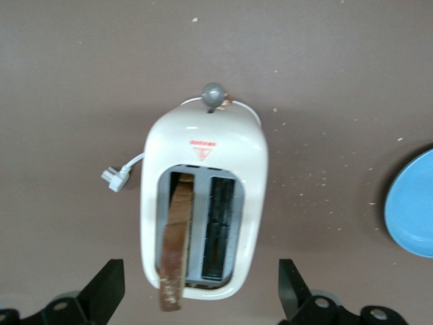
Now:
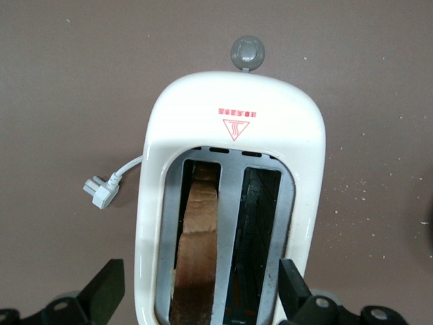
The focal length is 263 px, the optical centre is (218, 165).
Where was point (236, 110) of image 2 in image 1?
[202, 141]
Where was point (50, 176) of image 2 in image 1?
[75, 166]
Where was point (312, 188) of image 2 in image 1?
[256, 191]
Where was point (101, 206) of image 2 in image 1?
[116, 190]
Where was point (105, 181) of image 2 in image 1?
[118, 171]
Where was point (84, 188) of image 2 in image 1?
[102, 176]
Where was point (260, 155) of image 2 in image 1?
[220, 169]
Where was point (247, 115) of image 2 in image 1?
[210, 144]
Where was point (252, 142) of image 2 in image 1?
[213, 162]
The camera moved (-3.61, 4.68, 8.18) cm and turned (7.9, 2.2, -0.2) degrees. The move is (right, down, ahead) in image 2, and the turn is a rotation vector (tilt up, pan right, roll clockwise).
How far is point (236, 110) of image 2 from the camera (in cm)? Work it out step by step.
In image 1: (202, 141)
Lens distortion: small
With the camera's turn undone = (202, 141) rotated by (-7.9, -2.2, 0.2) degrees = (192, 177)
Disparity in y = 177 - 110 = 67 px
Pixels from centre = 177 - 165 = 12 px
Depth = (focal length · move down - pixels from centre · move ahead) / disparity = (263 · 4.68 - 12 · 8.18) / 67 = (1230.84 - 98.16) / 67 = 1132.68 / 67 = 16.9 cm
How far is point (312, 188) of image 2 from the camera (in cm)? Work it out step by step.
In image 1: (256, 191)
Lens distortion: small
With the camera's turn undone = (256, 191) rotated by (-7.9, -2.2, 0.2) degrees = (246, 228)
Disparity in x = 246 - 312 = -66 px
Pixels from centre = 246 - 218 = 28 px
Depth = (focal length · move right - pixels from centre · move ahead) / disparity = (263 · (-3.61) - 28 · 8.18) / (-66) = (-949.43 - 229.04) / (-66) = -1178.47 / (-66) = 17.9 cm
